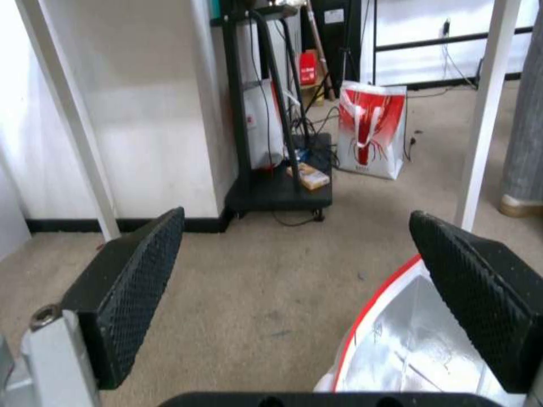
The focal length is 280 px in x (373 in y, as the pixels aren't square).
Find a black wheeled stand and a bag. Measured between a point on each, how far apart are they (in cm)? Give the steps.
Black wheeled stand: at (259, 190), depth ≈ 112.6 cm
Bag: at (372, 111), depth ≈ 119.3 cm
Gap across the image ≈ 55.5 cm
Depth gap = 119.3 - 112.6 = 6.7 cm
Distance = sqrt(gap across the image^2 + depth gap^2) = sqrt(55.5^2 + 6.7^2) = 55.9 cm
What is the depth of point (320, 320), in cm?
69.5
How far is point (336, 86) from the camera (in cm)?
271.3
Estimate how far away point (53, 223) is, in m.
1.207
